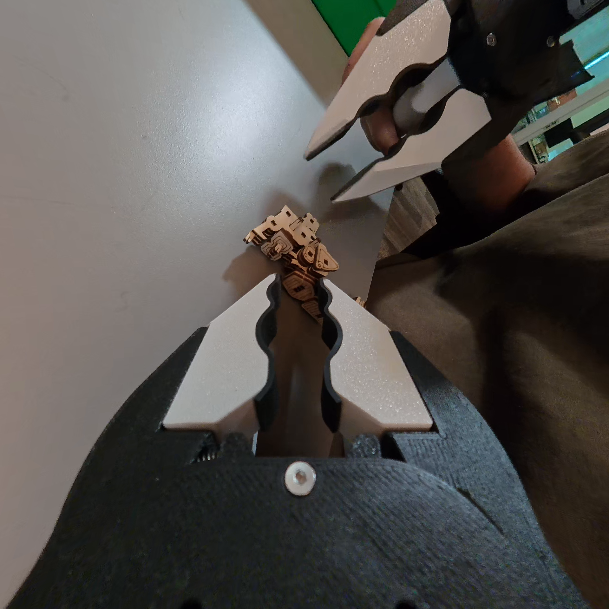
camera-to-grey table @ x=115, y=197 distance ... 11 cm
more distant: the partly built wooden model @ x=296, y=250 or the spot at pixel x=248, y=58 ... the spot at pixel x=248, y=58
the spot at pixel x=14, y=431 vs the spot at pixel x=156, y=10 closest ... the spot at pixel x=14, y=431
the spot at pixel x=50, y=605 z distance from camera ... 4 cm
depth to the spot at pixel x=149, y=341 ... 11 cm
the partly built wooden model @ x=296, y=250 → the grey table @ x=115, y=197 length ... 9 cm
